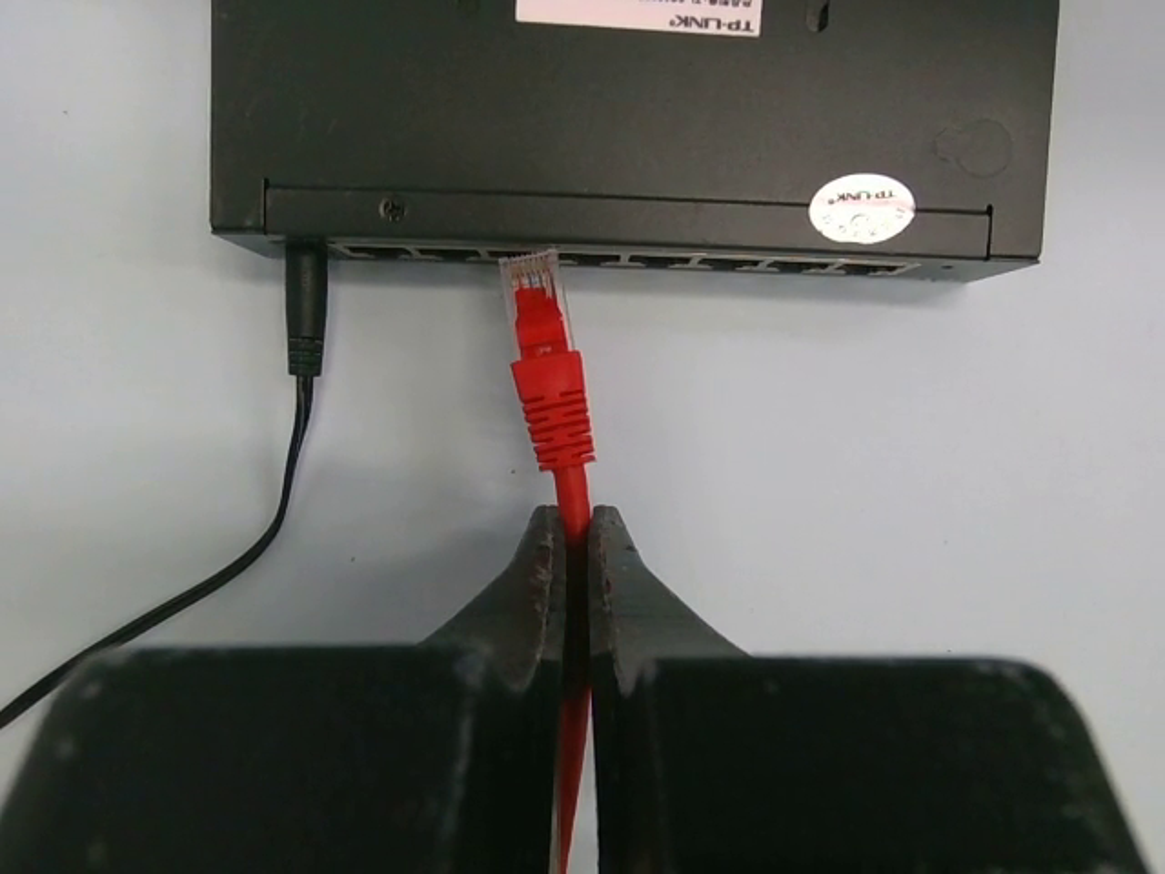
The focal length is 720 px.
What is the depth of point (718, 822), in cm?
3.0
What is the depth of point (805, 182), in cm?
13.3
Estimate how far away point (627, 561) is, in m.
0.110
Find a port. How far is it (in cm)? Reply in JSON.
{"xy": [530, 252], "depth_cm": 13.7}
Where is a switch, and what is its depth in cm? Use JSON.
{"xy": [638, 110], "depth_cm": 13.1}
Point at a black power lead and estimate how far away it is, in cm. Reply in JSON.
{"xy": [304, 310], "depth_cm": 14.3}
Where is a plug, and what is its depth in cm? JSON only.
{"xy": [548, 348], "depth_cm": 13.2}
